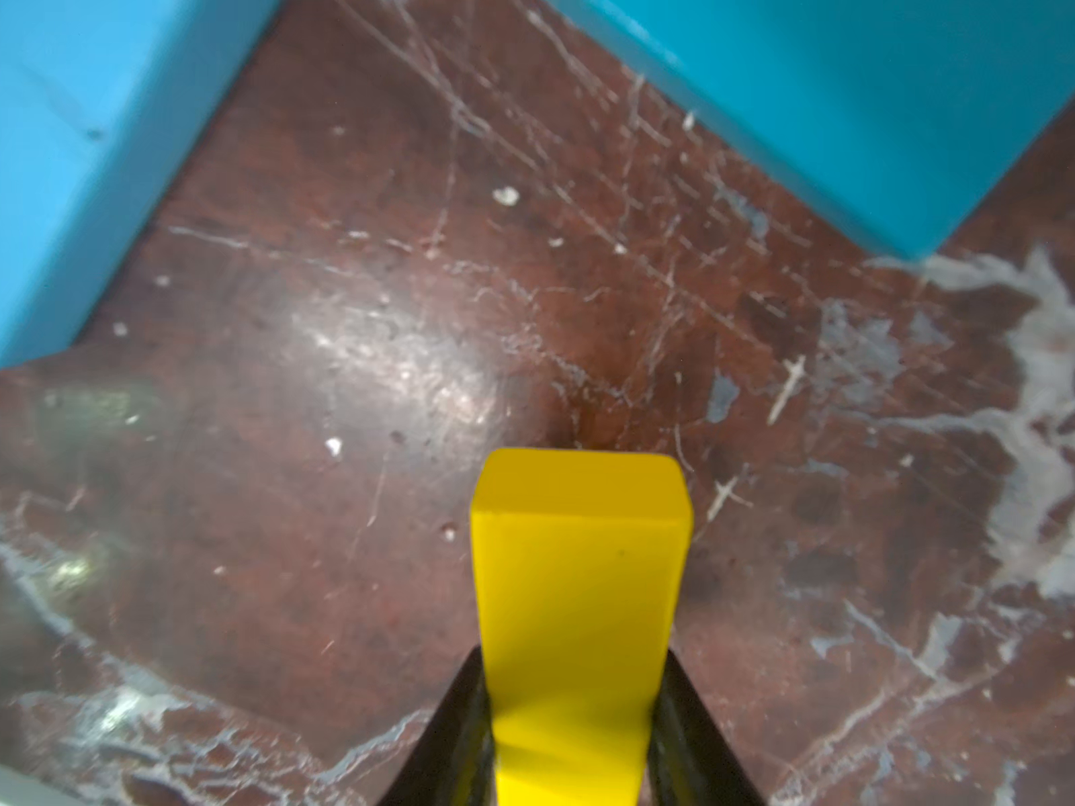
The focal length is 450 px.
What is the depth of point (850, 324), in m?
0.077
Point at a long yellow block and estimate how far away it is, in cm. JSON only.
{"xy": [579, 518], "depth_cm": 6.4}
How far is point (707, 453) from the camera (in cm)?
8.8
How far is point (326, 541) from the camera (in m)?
0.104
